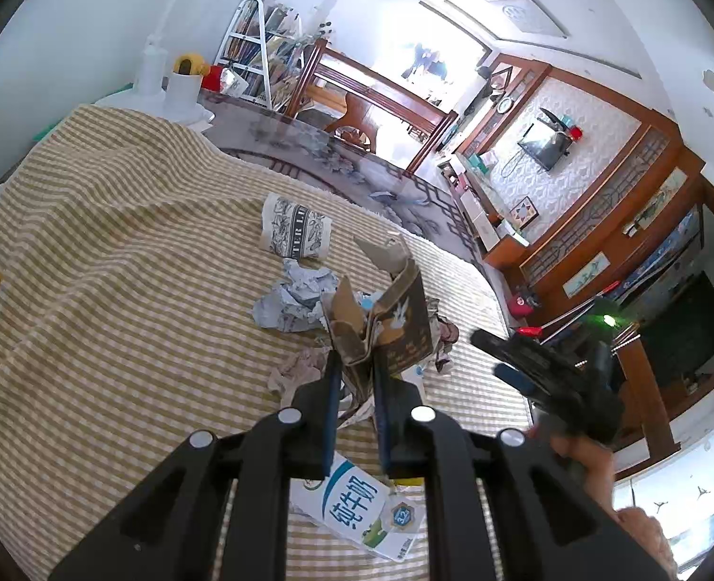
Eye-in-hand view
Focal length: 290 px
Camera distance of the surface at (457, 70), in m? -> 3.797
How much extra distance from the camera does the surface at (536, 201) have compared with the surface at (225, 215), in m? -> 2.292
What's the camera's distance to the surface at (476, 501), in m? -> 0.045
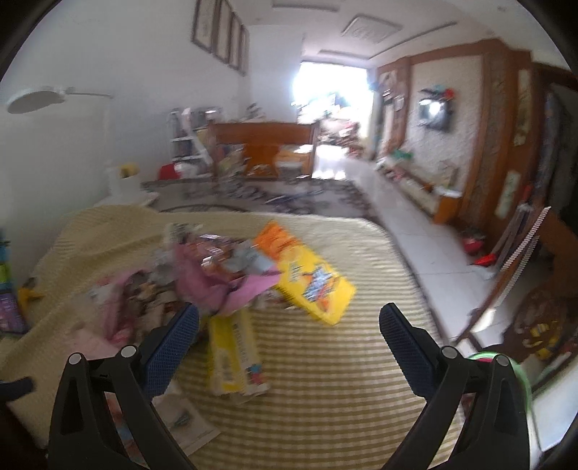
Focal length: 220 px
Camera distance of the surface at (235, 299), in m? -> 0.181
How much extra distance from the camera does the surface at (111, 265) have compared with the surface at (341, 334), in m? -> 0.068
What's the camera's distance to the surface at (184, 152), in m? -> 1.060
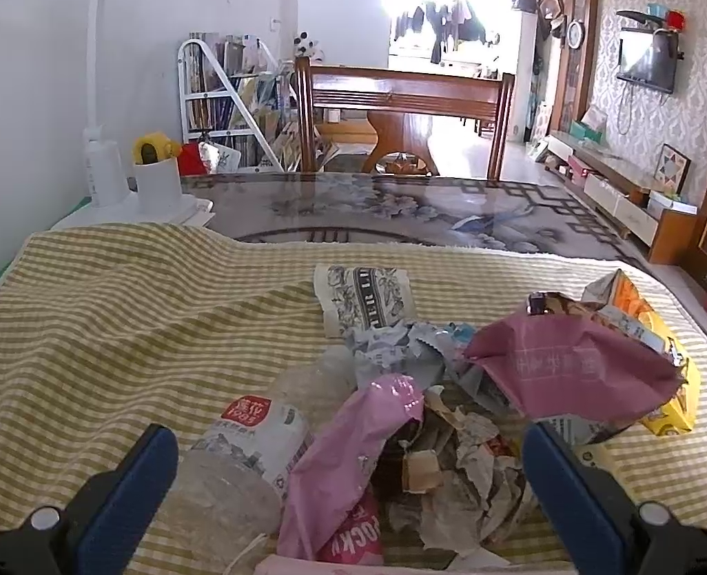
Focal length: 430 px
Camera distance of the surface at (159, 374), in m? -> 0.305
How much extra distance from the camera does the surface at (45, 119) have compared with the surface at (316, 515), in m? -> 0.315
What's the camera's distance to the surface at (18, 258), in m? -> 0.366
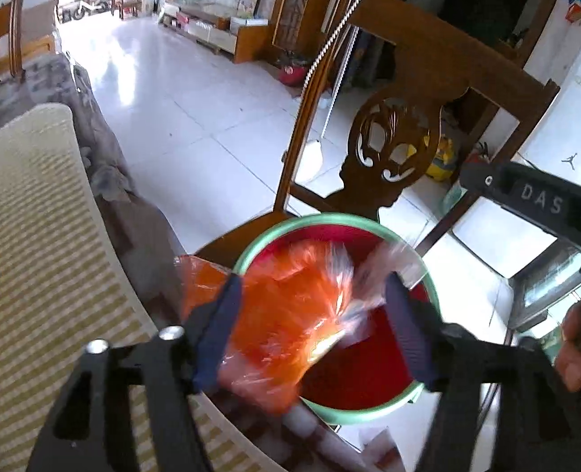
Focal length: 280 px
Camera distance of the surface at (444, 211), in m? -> 1.441
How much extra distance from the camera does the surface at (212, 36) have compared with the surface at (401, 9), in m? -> 1.797
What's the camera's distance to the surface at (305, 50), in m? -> 1.972
